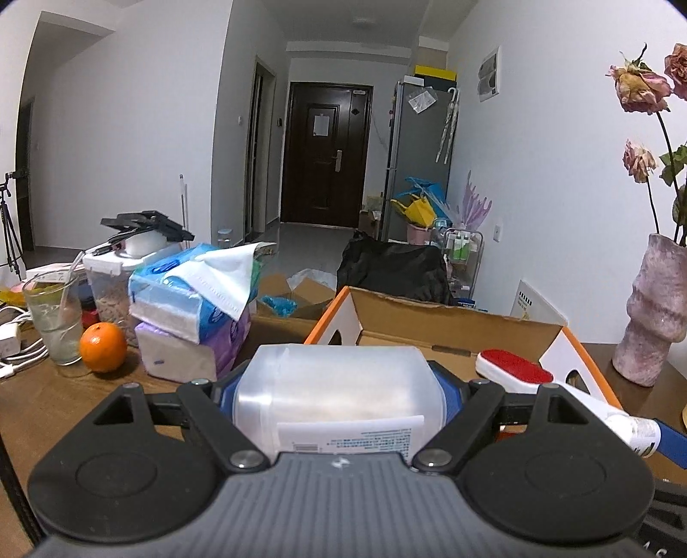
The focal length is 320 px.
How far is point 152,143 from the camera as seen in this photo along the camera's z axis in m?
2.156

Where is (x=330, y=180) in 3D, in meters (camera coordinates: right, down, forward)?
(-0.161, -1.484, 4.359)

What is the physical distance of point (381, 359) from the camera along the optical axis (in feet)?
0.396

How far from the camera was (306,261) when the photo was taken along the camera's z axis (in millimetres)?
3050

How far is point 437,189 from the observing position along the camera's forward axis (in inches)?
90.86

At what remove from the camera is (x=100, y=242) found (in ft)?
8.130

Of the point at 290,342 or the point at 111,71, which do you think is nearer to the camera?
the point at 290,342

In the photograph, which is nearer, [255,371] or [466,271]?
[255,371]

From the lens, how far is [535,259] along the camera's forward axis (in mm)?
1196

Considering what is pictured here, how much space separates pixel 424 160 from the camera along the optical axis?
261.4 centimetres

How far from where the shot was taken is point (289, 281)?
81.54 inches

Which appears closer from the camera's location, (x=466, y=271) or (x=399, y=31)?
(x=466, y=271)

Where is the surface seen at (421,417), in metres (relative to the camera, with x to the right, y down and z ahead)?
(0.027, 0.044, 0.101)

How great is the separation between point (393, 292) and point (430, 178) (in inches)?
66.63

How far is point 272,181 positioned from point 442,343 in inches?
158.61

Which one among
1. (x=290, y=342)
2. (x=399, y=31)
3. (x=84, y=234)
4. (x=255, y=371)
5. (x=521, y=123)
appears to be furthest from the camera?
(x=399, y=31)

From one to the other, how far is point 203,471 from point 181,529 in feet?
0.054

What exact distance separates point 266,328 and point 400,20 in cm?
370.8

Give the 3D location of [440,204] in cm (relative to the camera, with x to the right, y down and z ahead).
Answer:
(67.4, -56.1, 208.4)

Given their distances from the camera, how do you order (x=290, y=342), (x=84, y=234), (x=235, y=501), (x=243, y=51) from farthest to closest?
(x=84, y=234) > (x=243, y=51) > (x=290, y=342) > (x=235, y=501)

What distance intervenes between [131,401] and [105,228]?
326.3 centimetres

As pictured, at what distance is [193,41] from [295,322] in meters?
2.721

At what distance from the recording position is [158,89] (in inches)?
77.98
